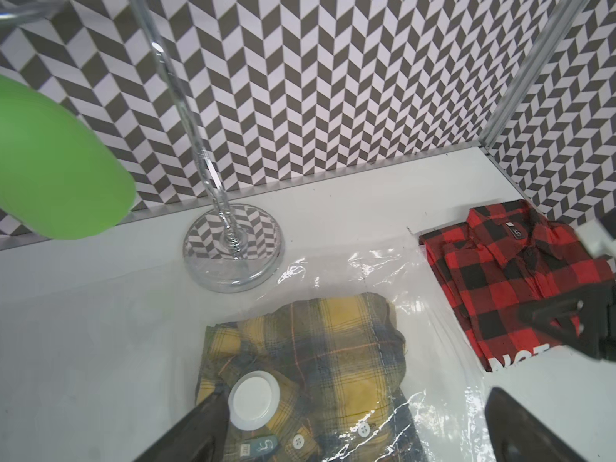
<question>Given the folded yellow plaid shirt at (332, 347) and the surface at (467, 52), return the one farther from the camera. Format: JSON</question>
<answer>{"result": "surface at (467, 52)"}</answer>
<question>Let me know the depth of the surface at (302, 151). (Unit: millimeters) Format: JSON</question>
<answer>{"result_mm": 495}</answer>
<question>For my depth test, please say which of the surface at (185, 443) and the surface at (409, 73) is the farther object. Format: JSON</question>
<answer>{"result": "surface at (409, 73)"}</answer>
